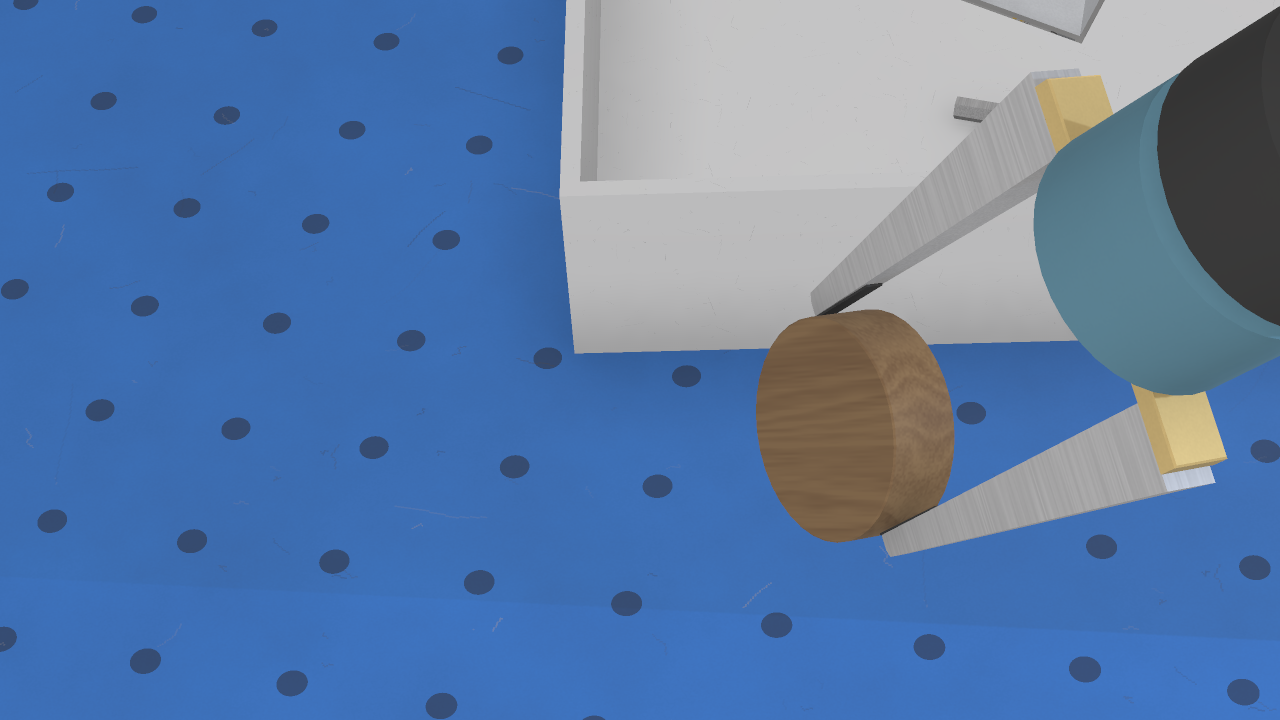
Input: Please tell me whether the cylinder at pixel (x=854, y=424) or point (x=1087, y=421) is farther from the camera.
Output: point (x=1087, y=421)
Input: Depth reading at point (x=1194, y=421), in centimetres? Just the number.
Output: 69.3
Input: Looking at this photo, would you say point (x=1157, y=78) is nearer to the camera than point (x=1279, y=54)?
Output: No
